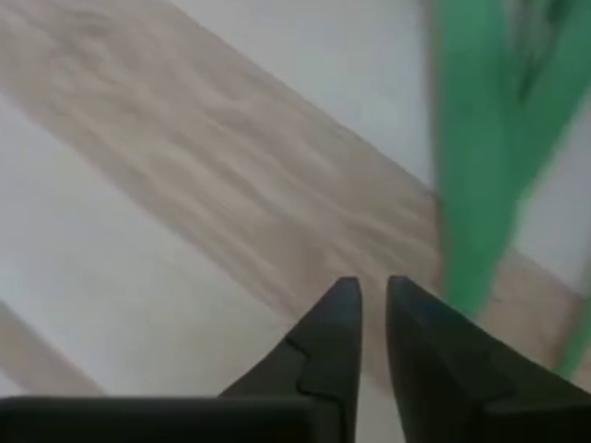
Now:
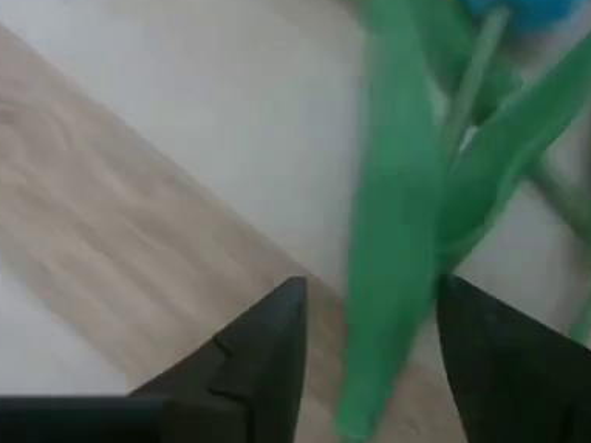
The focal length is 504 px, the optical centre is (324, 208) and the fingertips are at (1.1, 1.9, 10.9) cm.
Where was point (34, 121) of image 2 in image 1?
[124, 35]
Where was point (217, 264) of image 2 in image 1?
[304, 159]
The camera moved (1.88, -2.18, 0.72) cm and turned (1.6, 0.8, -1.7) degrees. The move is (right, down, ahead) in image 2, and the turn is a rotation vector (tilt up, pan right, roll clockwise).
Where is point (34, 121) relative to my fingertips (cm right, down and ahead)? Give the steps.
In image 1: (124, 35)
Lens distortion: small
With the camera's turn undone = (124, 35) rotated by (-1.6, -0.8, 1.7) degrees = (123, 44)
Shift in x = 123 - 34 = 89 px
Pixels from centre = 123 - 324 = -201 px
Depth = (focal length * move right - pixels from centre * move ahead) / shift = (504 * 1.88 - (-201) * 0.72) / 89 = (947.52 - (-144.72)) / 89 = 1092.24 / 89 = 12.3 cm
Right of the camera = (x - centre x) * depth / focal length = (34 - 324) * 12.3 / 504 = -7.1 cm
Down from the camera = (y - centre y) * depth / focal length = (121 - 208) * 12.3 / 504 = -2.1 cm
From the fingertips = (right, down, depth) - fingertips = (-7.1, -2.1, 12.3) - (1.1, 1.9, 10.9) = (-8.2, -4.0, 1.4) cm
Would closing now pinch that exact spot? no
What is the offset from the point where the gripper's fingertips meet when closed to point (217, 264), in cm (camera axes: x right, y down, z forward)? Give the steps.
In image 1: (304, 159)
Lens distortion: small
With the camera's turn undone = (304, 159) rotated by (-1.6, -0.8, 1.7) degrees = (298, 172)
Shift in y = 172 - 264 = -92 px
Pixels from centre = 172 - 208 = -36 px
Depth = (focal length * move down - pixels from centre * move ahead) / shift = (504 * (-2.18) - (-36) * 0.72) / (-92) = (-1098.72 - (-25.92)) / (-92) = -1072.8 / (-92) = 11.7 cm
Right of the camera = (x - centre x) * depth / focal length = (217 - 324) * 11.7 / 504 = -2.5 cm
Down from the camera = (y - centre y) * depth / focal length = (264 - 208) * 11.7 / 504 = 1.3 cm
From the fingertips = (right, down, depth) - fingertips = (-2.5, 1.3, 11.7) - (1.1, 1.9, 10.9) = (-3.6, -0.6, 0.8) cm
Would closing now pinch that exact spot? maybe
